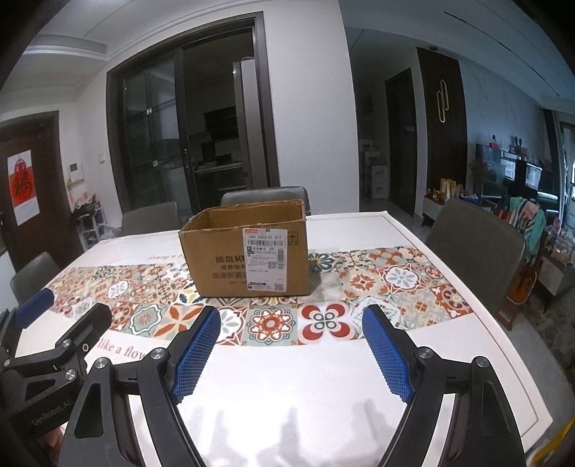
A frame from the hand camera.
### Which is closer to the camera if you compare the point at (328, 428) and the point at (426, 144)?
The point at (328, 428) is nearer.

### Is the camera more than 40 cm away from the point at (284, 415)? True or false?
false

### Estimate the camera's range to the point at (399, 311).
35 cm.

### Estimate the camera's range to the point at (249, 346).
32 cm or so.

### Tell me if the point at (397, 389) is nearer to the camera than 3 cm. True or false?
false

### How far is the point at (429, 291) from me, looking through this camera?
Looks like 38 cm.

